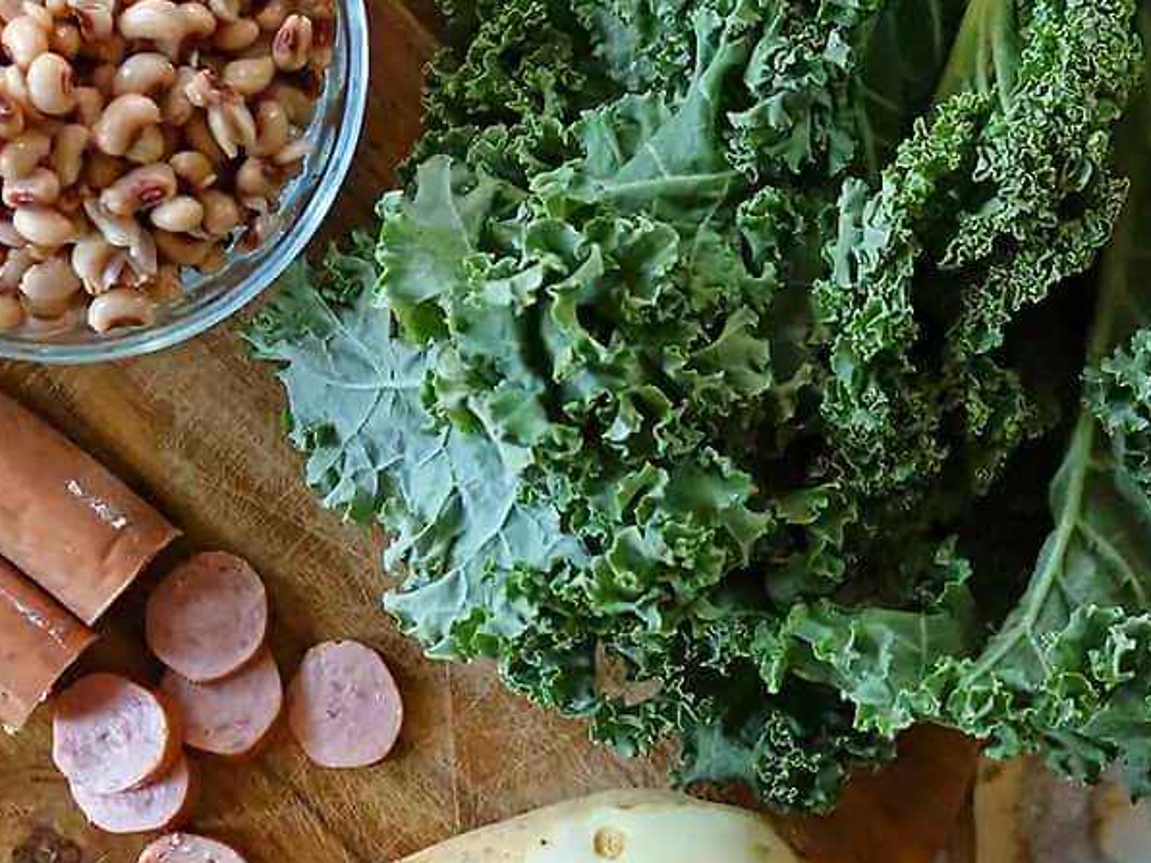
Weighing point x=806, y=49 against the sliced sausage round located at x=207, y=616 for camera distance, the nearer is point x=806, y=49.
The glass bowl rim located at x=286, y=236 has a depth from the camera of 0.729 m.
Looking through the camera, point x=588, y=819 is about 0.724 m away.
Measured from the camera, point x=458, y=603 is 0.674 m away.
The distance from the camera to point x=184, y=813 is 0.755 m.
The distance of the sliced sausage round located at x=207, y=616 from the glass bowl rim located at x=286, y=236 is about 0.093 m.
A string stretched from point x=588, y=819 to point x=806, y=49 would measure 0.187 m.
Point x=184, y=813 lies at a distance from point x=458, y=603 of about 0.118 m.
